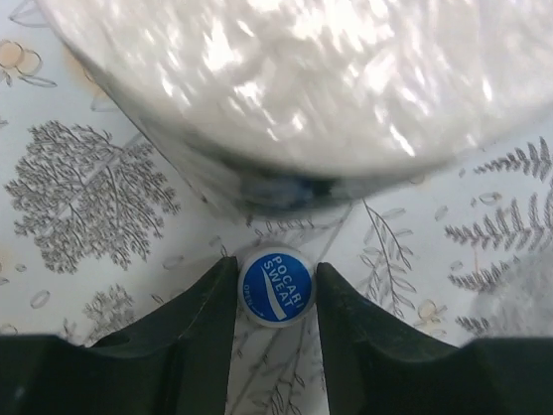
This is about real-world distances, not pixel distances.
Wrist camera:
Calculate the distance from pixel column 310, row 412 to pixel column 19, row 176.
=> 145 millimetres.
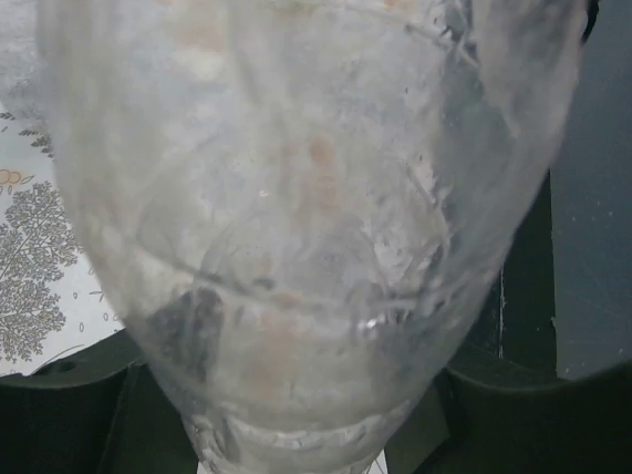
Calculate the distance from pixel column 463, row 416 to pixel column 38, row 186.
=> 315 millimetres.
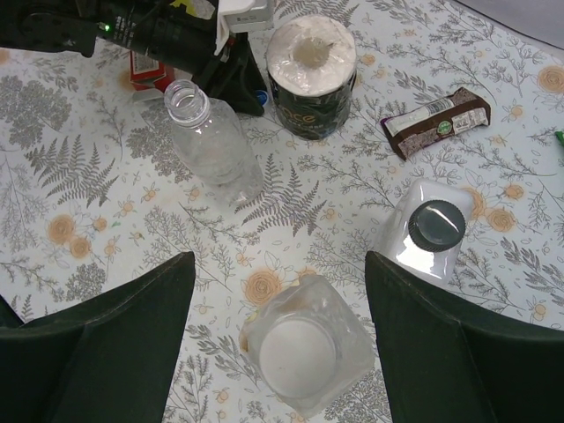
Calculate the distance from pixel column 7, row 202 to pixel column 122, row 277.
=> 215 millimetres.
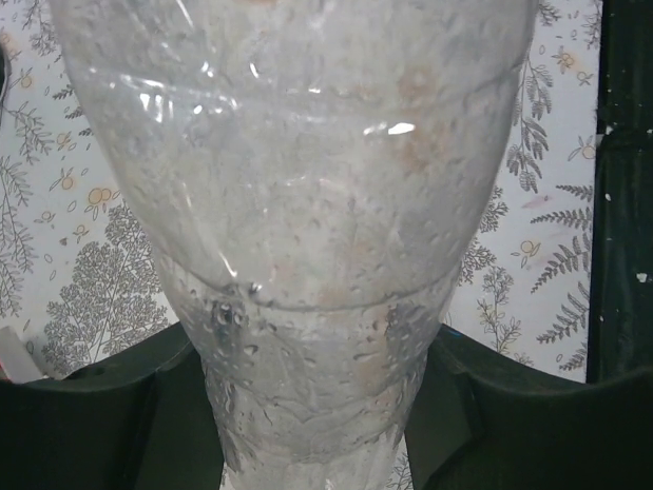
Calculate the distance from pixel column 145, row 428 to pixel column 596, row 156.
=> 293 millimetres.
